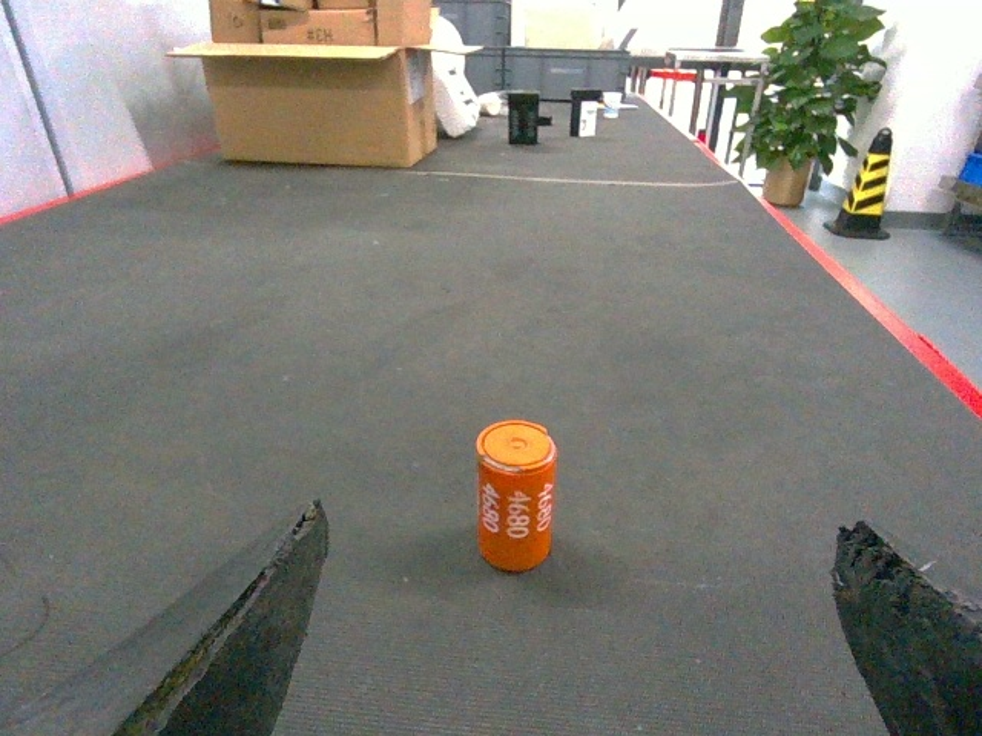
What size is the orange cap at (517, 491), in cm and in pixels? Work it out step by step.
True size ≈ 9.1 cm
Edges: (517, 420), (517, 572)
Apparent size = 572 - 420 = 152 px
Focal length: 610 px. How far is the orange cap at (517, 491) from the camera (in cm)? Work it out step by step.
Distance = focal length × true size / apparent size = 610 × 9.1 / 152 = 36.5 cm
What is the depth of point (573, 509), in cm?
41.4
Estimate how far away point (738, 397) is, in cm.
55.1
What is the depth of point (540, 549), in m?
0.366
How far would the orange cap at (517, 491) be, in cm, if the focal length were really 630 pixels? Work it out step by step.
Distance = focal length × true size / apparent size = 630 × 9.1 / 152 = 37.7 cm
